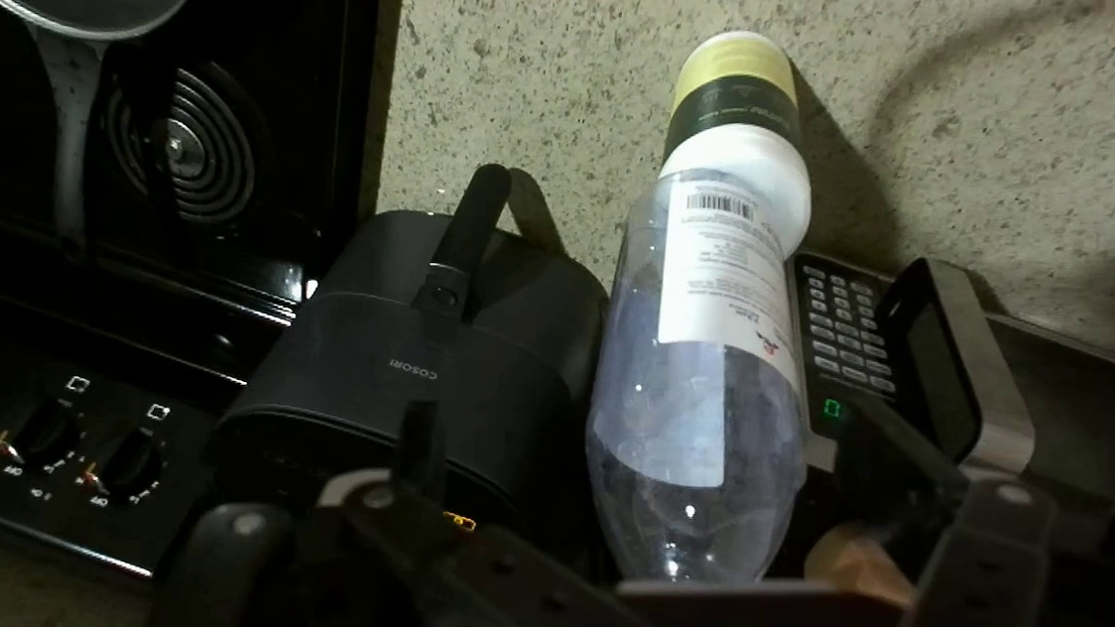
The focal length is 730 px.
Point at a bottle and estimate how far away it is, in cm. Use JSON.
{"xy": [696, 433], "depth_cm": 24.7}
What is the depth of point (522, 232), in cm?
68.6
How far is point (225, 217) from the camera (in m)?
0.675
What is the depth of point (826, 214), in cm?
60.9
